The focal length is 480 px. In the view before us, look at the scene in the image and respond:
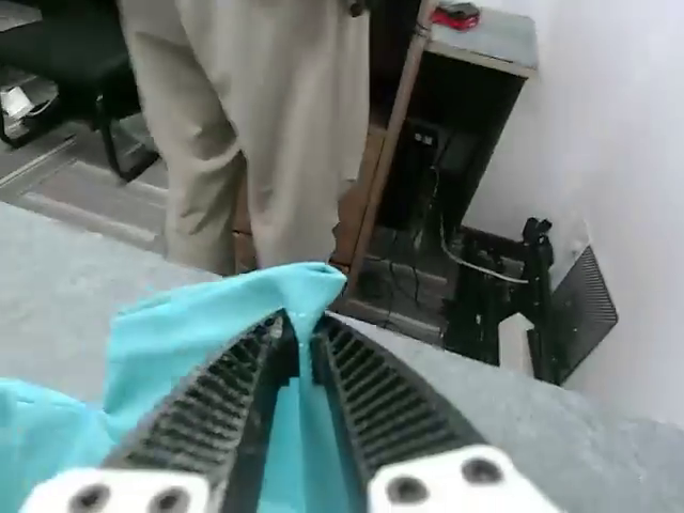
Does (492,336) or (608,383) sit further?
(492,336)

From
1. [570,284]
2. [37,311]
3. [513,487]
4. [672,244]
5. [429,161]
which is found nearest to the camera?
[513,487]

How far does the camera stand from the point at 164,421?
0.297ft

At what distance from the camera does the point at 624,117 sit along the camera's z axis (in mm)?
1052

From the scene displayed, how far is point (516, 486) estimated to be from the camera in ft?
0.244

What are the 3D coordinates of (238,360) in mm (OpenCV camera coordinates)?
(-22, 25, 109)

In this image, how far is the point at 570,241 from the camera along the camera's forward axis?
122.0 centimetres

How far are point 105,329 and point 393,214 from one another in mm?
1194

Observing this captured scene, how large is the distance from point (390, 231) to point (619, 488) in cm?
127.3

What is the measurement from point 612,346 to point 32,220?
96.5 centimetres

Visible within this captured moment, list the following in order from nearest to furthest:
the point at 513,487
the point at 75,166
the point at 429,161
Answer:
the point at 513,487 < the point at 429,161 < the point at 75,166

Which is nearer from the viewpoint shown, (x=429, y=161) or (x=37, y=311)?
(x=37, y=311)

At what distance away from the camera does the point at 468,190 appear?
4.781 ft

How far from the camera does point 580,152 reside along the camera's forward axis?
3.924ft

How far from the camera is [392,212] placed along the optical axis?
152.2 centimetres

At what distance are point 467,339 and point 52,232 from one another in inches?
40.35

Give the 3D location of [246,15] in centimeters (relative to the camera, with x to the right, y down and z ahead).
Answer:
(-10.2, -26.8, 55.5)

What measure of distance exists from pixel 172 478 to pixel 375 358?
5.0 cm

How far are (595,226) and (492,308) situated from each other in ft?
1.162

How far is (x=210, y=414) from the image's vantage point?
0.094 m

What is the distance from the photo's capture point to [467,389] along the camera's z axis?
16.28 inches

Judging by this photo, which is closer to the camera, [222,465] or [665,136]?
[222,465]

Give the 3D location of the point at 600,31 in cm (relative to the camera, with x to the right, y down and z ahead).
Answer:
(60.5, -50.2, 111.4)
